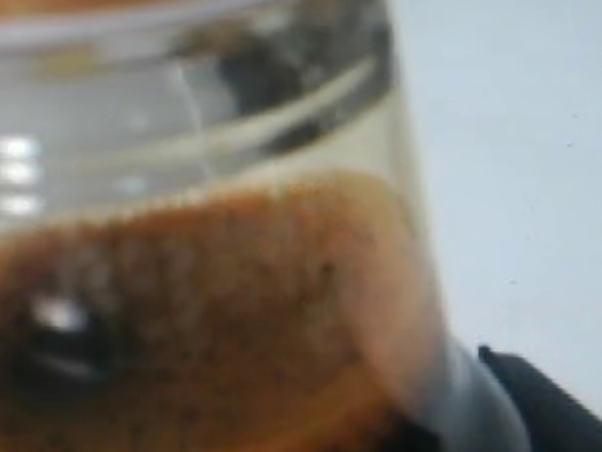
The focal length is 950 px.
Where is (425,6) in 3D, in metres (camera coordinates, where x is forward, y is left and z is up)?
(0.610, -0.079, 0.140)

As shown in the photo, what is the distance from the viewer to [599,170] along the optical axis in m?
0.439

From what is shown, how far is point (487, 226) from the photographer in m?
0.410

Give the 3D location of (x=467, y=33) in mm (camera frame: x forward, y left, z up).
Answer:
(574, -99, 115)

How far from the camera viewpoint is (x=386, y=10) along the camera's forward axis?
602 mm

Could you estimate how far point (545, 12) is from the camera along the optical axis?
0.591 m

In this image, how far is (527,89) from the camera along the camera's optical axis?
509 mm

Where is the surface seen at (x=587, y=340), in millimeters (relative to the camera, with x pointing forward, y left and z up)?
(349, -99, -40)

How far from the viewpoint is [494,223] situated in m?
0.411

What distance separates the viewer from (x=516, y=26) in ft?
1.895

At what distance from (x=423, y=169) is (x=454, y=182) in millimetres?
18

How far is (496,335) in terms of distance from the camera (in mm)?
355

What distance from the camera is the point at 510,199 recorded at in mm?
425
